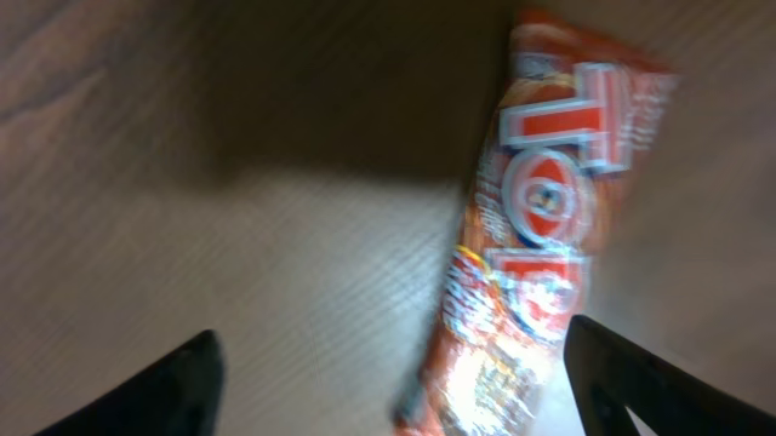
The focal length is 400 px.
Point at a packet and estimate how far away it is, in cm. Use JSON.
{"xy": [570, 137], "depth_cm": 12.9}
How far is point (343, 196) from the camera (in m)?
0.146
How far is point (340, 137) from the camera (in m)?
0.141
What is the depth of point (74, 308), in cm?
15.6
